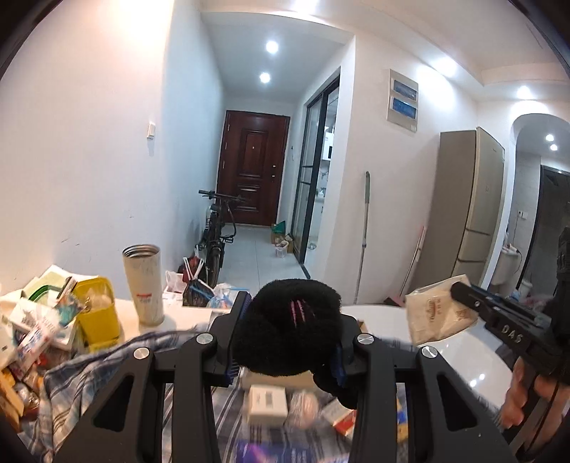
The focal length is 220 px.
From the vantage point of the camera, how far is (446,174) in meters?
1.430

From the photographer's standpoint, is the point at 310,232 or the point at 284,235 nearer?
the point at 310,232

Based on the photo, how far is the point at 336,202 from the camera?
154.8cm

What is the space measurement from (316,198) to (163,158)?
5.950 ft

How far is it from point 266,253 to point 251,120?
251.3 cm

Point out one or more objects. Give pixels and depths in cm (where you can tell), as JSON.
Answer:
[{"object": "metal tumbler", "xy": [144, 285], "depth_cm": 35.7}, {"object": "blue plaid cloth", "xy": [107, 367]}, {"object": "yellow container", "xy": [98, 310]}, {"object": "black fluffy hair band", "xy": [290, 324]}]

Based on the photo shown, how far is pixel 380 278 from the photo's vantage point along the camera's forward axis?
1.747 meters

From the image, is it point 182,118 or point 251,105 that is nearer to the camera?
point 182,118

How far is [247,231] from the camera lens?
12.468 ft

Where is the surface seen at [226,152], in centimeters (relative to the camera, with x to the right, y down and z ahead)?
(-106.4, -162.3, 371.5)

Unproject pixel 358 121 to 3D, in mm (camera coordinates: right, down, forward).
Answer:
(535, -861, 1353)

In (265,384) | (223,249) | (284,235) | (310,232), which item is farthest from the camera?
(284,235)

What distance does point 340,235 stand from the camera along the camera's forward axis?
158.0 centimetres

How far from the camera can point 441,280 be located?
1463mm

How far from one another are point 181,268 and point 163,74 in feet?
5.366

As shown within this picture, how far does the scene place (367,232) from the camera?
5.262 feet

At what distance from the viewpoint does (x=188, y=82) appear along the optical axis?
4.227 feet

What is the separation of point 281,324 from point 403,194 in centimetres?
182.6
